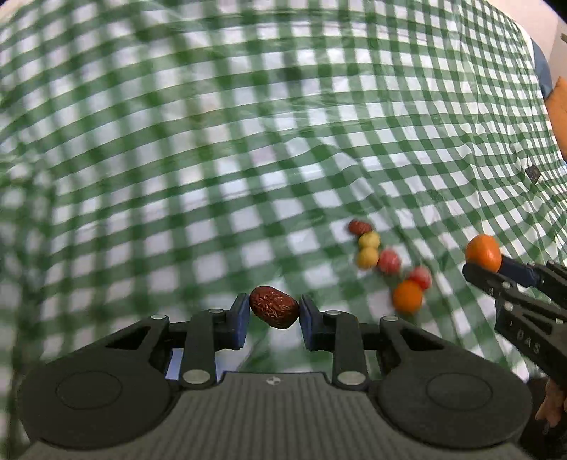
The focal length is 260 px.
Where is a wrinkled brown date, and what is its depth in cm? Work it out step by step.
Location: (274, 307)
Opposite edges: (264, 321), (282, 292)
Span in the image = √((282 - 264)² + (321 - 292)²) = 34 px
Real span ≈ 1.8 cm
Depth = focal length · real span / span in the image = 260 · 1.8 / 34 = 13.8 cm
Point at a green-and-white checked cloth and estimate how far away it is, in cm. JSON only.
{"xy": [194, 154], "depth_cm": 40.1}
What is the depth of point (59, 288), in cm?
27.3
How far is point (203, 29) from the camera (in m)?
0.318
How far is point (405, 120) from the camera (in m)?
0.452
